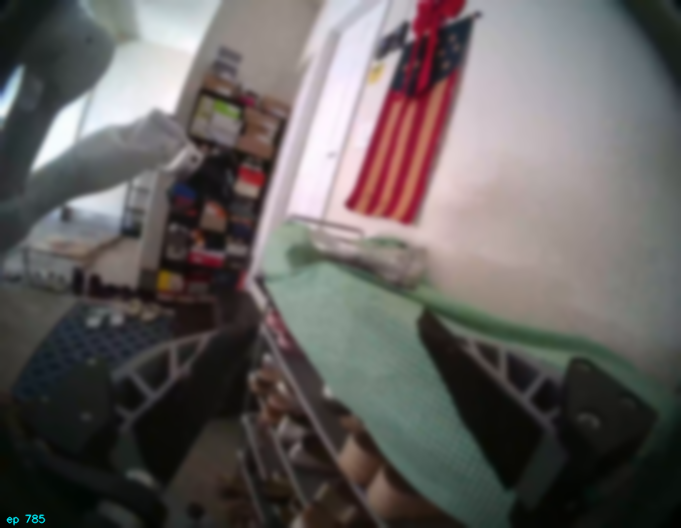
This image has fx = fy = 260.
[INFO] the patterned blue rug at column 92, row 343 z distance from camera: 1.290 m.
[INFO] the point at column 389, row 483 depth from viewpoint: 0.283 m.
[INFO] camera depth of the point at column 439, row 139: 0.717 m.
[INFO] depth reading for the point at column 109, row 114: 3.320 m.
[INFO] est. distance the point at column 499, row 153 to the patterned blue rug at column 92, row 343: 2.126 m.
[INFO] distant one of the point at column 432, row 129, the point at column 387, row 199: The point at column 387, row 199.
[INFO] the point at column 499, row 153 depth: 0.554 m.
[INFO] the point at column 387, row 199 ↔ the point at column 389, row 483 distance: 0.757 m.
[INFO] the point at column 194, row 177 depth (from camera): 0.494 m.
